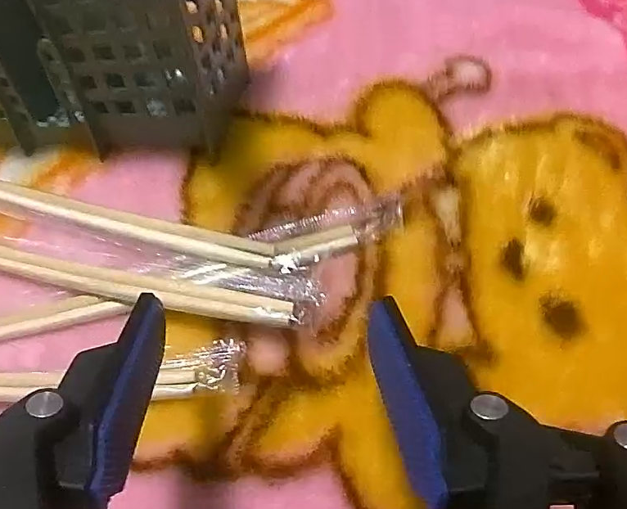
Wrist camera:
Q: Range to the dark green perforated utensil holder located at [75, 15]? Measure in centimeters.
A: Its depth is about 15.9 centimeters.
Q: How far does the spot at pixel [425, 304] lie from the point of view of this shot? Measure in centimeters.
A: Roughly 16.2 centimeters.
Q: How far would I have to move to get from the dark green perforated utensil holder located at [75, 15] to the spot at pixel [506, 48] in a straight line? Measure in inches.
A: ~8.2 inches
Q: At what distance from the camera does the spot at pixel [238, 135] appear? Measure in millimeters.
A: Around 218 millimeters.
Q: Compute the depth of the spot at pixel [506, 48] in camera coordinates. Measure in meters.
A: It's 0.235 meters away.
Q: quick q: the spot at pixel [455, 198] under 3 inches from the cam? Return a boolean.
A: false
